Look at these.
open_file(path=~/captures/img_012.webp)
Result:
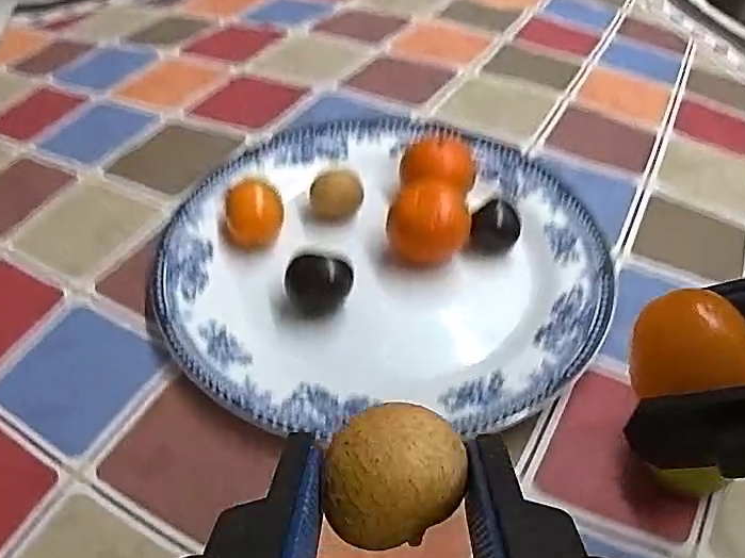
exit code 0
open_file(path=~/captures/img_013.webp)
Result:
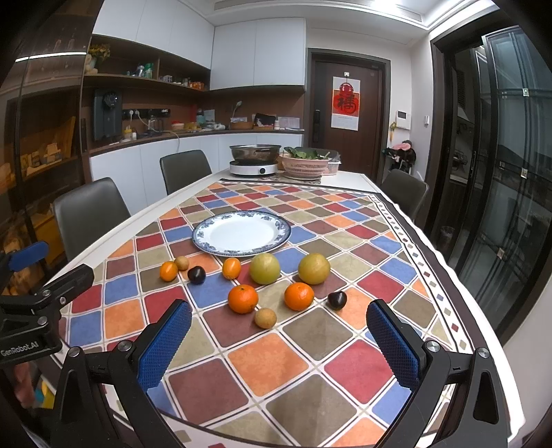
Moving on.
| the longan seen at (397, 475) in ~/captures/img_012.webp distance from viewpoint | 11 cm |
